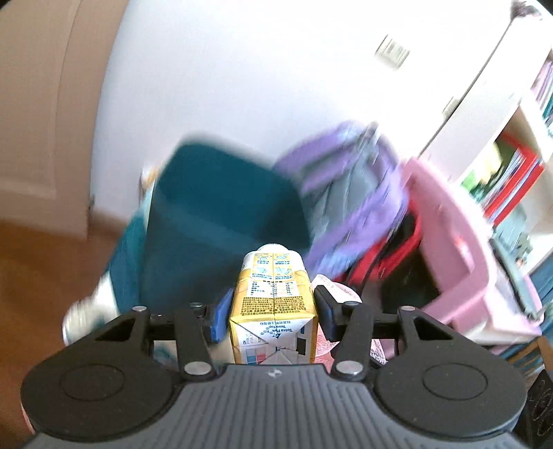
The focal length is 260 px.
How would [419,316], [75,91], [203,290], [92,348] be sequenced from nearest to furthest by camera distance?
[92,348]
[419,316]
[203,290]
[75,91]

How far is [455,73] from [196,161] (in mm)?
777

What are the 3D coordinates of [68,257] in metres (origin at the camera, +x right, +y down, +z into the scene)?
(-0.764, 0.102, 0.732)

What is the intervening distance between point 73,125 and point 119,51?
0.806ft

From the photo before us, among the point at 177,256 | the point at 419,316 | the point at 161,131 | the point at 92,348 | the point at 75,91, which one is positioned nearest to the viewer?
the point at 92,348

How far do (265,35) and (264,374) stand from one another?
693 millimetres

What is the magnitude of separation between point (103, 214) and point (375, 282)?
117.5 centimetres

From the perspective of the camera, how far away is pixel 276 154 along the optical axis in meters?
0.752

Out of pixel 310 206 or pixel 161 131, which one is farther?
pixel 161 131

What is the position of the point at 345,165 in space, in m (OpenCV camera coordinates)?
(0.148, -0.135, 0.524)

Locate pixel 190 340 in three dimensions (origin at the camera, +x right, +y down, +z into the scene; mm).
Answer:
(-26, 34, 72)

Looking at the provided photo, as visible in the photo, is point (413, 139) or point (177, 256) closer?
point (177, 256)

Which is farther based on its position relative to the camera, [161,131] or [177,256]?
[161,131]

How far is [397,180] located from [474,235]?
219 millimetres

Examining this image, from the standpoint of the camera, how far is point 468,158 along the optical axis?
0.541m

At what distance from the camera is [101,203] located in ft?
2.783

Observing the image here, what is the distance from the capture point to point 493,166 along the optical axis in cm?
54.7

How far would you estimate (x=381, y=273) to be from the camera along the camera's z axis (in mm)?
662

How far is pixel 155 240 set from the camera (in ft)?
0.939

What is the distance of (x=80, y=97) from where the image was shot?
47.7 cm

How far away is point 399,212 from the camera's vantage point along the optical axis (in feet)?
1.771

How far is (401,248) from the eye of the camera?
2.047 ft

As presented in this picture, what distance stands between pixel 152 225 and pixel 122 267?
268mm
